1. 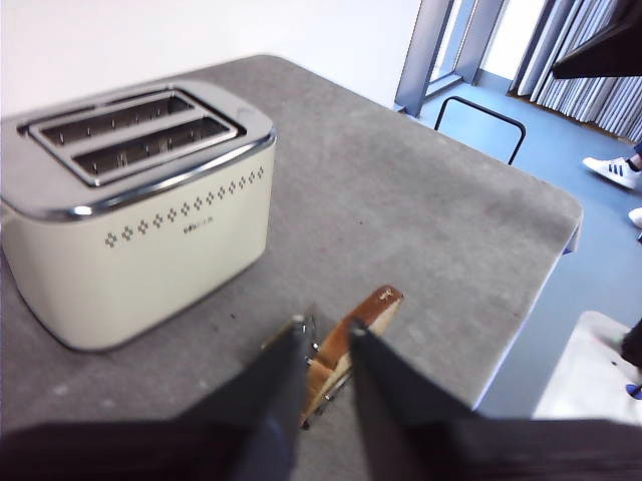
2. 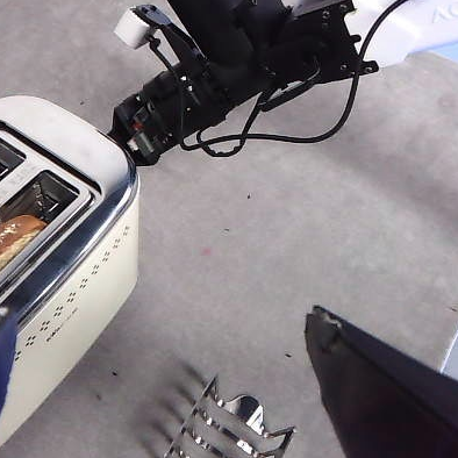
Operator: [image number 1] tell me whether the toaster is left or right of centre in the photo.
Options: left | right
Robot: left
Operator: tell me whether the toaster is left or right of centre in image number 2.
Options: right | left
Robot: left
